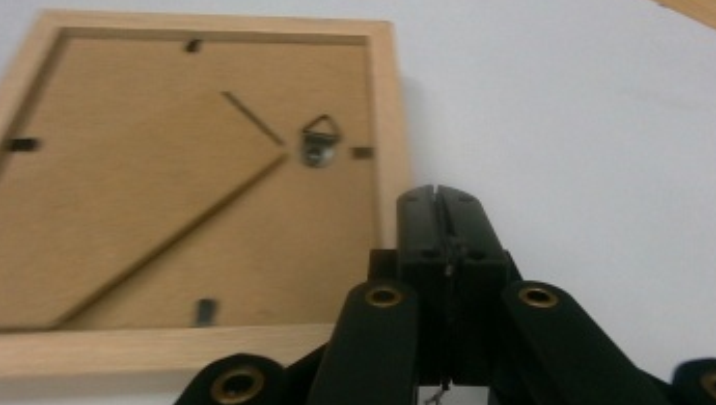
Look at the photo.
Operator: What's the depth to the spot at pixel (96, 212)? I need it in inches. A rough figure will do.
Robot: About 5 in.
Operator: Okay, the spot at pixel (677, 55) versus the spot at pixel (503, 131): which one's closer to the camera?
Robot: The spot at pixel (503, 131).
Operator: Say which is more distant from the camera: the spot at pixel (706, 312) or the spot at pixel (594, 136).
Robot: The spot at pixel (594, 136).
